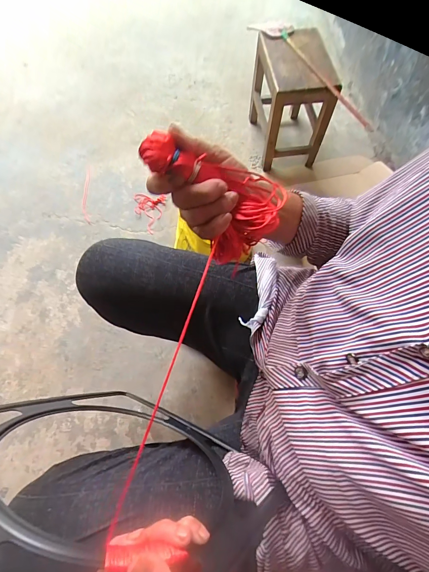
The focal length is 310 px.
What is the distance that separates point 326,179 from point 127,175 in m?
0.68

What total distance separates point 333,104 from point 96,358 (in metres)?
0.96

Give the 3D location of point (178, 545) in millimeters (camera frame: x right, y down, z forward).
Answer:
(-28, 204, 241)

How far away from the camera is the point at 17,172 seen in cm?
107.6

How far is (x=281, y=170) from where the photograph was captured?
3.444ft

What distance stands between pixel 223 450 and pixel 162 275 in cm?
27.3

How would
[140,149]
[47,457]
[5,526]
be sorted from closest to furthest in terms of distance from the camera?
[5,526]
[140,149]
[47,457]

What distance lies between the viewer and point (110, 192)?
102.8 cm

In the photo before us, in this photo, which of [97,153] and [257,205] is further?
[97,153]

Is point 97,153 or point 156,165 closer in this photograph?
point 156,165

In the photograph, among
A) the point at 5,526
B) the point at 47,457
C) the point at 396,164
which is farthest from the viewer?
the point at 396,164

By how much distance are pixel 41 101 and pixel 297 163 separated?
38.27 inches

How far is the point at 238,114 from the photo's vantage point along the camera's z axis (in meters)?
1.07

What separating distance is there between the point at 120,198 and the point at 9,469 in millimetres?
803

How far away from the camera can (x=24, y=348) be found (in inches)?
33.16

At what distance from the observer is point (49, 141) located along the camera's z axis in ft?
3.58

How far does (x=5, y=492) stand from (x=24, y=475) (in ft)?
0.17

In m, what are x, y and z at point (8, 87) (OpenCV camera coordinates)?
(-0.775, -0.747, 1.152)

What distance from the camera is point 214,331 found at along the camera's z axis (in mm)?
492

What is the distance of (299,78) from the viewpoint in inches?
30.93

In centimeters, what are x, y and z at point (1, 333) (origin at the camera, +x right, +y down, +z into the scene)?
(-59.6, 13.4, 85.7)

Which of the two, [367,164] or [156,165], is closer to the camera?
[156,165]

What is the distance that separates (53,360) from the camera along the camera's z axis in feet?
2.74
